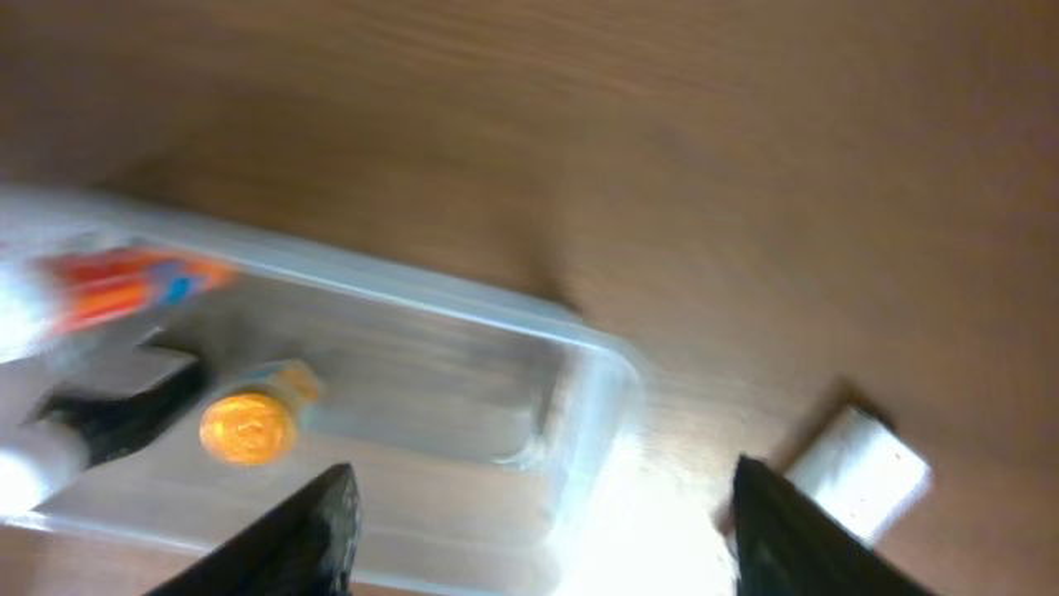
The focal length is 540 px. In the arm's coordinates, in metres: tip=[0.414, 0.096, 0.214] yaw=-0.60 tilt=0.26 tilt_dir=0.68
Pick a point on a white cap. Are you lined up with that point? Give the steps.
White cap: at (42, 447)
Going straight down, the gripper lands at: (497, 286)
Error right in the picture ≈ -0.181 m
Error up in the picture ≈ -0.046 m
Picture right, in the arm's axes = (cos(yaw), sin(yaw)) = (cos(-0.60), sin(-0.60)) = (0.825, -0.565)
Picture up, in the arm's axes = (-sin(yaw), cos(yaw)) = (0.565, 0.825)
Move = error right × picture right + error up × picture up = -0.181 × (0.825, -0.565) + (-0.046) × (0.565, 0.825) = (-0.175, 0.064) m
Goal = tip + move = (0.414, 0.096) + (-0.175, 0.064) = (0.239, 0.160) m
Length of the move = √((-0.175)² + 0.064²) = 0.186 m
Lined up (within 0.02 m)? 0.186 ≥ 0.02, so no
